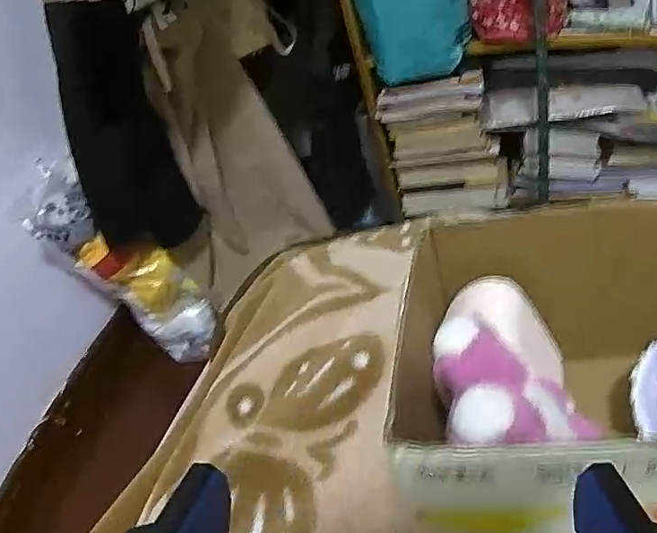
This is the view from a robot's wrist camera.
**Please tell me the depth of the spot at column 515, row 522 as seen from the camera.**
18.6 cm

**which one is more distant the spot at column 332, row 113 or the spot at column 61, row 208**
the spot at column 332, row 113

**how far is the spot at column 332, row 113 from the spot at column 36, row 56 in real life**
61.7 cm

